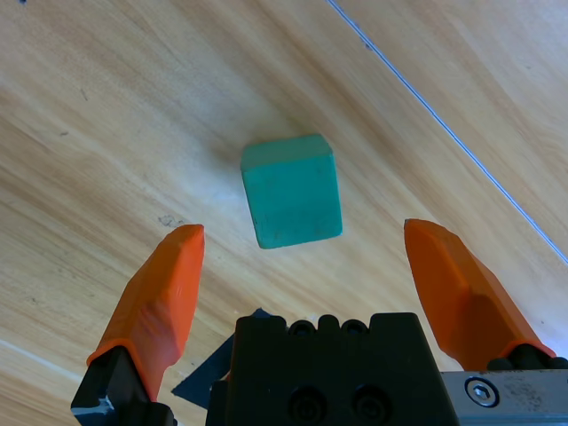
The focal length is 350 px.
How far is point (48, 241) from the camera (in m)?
0.201
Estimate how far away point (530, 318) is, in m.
0.243
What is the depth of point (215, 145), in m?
0.182
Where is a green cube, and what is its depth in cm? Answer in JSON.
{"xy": [288, 173], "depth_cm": 14.8}
